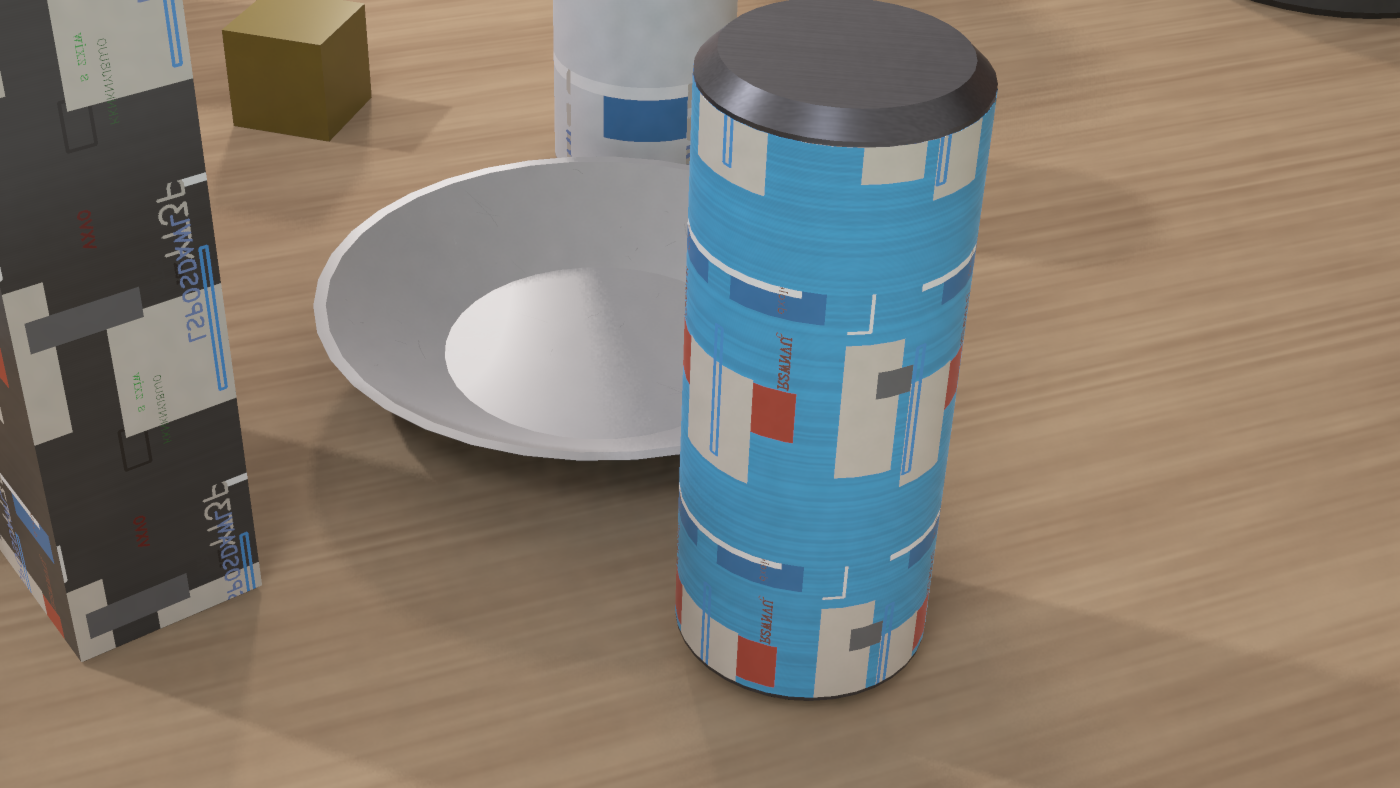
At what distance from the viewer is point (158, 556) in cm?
38.3

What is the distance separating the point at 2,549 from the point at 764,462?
0.178 m

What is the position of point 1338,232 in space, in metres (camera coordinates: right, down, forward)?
(0.187, -0.047, 0.548)

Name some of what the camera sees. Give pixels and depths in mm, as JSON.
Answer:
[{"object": "cube", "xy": [298, 66], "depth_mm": 561}, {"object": "plate", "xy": [522, 307], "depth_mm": 493}]

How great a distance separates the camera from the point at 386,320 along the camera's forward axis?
47.0cm

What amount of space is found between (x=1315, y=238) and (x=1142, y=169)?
58 millimetres

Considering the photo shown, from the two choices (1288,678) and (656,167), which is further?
(656,167)

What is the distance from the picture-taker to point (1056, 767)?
1.214 ft

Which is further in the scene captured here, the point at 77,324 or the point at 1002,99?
the point at 1002,99

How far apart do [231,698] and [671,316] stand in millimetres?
165

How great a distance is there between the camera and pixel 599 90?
529 millimetres

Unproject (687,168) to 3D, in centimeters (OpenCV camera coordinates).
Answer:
(-0.3, -6.3, 52.2)

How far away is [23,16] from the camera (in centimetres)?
31.0

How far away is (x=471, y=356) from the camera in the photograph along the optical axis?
18.64 inches

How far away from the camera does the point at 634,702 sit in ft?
1.249

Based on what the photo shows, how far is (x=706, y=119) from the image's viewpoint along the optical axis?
12.56 inches

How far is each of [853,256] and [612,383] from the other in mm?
158
